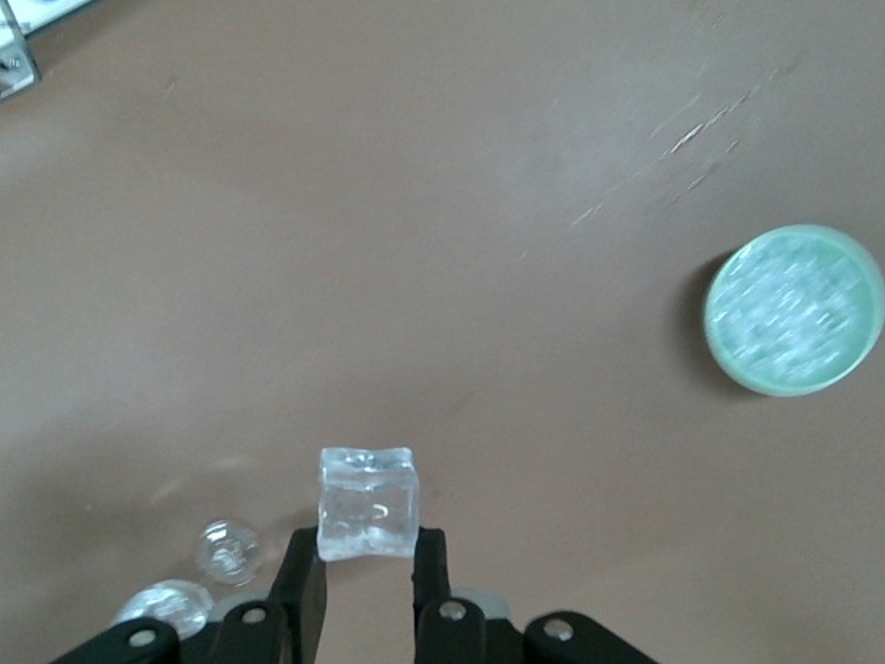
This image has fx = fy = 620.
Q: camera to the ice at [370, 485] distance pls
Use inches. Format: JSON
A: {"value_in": 7}
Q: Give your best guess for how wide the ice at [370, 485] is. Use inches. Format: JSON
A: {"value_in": 1}
